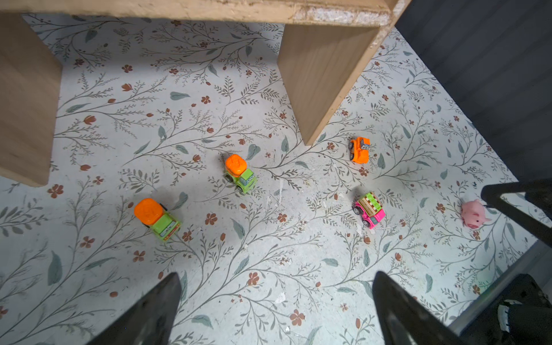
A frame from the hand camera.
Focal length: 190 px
Input: right of the claw: the orange car at pixel (359, 145)? Reply YES or NO.
Output: YES
Input: How far does the pink pig at pixel (474, 218) sit to either side of the jaws? Report lengths in cm.
Output: Right: 36.4 centimeters
Input: How far to go forward till I'm level with the pink pig at pixel (474, 218)? Report lengths in cm.
Output: 21.3 centimeters
Input: How much further along its pointing direction must the tool tip go to reach the level of the orange car at pixel (359, 145)? Report lengths in cm.
Output: 27.4 centimeters
